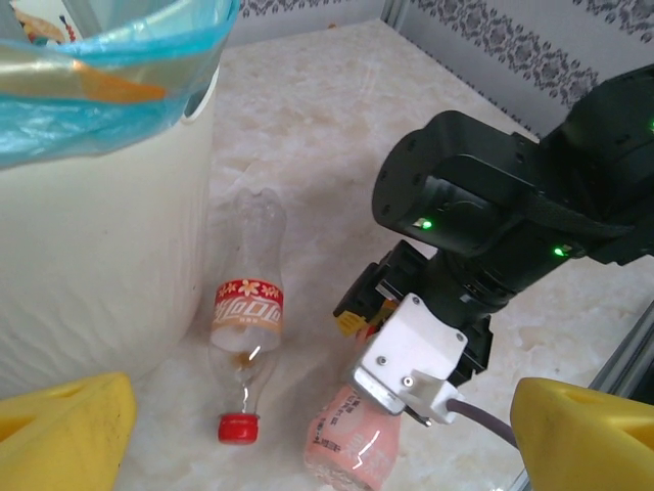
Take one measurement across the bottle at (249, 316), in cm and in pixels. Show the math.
Actual size ≈ 5.8 cm
Edge pixels: (214, 312), (282, 321)
Size in the image = sqrt((282 - 214)^2 + (321 - 312)^2) = 69 px
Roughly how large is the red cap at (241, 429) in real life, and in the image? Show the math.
Actual size ≈ 3.0 cm
Edge pixels: (218, 429), (258, 429)
Size in the image = 258 - 218 = 40 px
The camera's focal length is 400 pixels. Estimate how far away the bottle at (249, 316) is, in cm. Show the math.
Distance = focal length * actual size / size in the image = 400 * 5.8 / 69 = 33.6 cm
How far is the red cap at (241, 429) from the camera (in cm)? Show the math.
Distance = focal length * actual size / size in the image = 400 * 3.0 / 40 = 30.0 cm
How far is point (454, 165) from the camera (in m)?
0.190
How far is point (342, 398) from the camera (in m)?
0.292
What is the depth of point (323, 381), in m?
0.375
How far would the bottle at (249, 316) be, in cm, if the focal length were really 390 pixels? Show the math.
Distance = focal length * actual size / size in the image = 390 * 5.8 / 69 = 32.8 cm
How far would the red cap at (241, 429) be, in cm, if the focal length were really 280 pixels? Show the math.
Distance = focal length * actual size / size in the image = 280 * 3.0 / 40 = 21.0 cm
